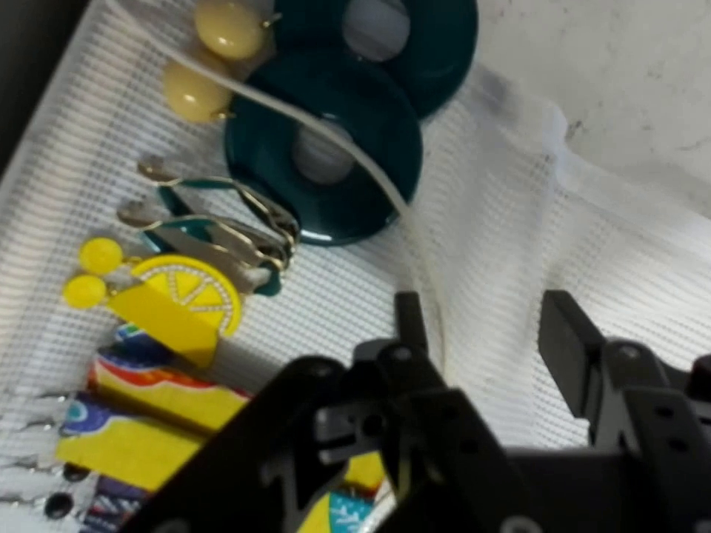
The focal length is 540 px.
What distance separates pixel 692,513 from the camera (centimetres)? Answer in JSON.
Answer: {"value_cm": 7.0}
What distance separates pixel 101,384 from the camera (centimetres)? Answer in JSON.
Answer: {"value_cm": 17.6}
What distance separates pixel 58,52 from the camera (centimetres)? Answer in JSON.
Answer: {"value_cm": 16.9}
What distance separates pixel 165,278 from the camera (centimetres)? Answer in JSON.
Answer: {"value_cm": 17.0}
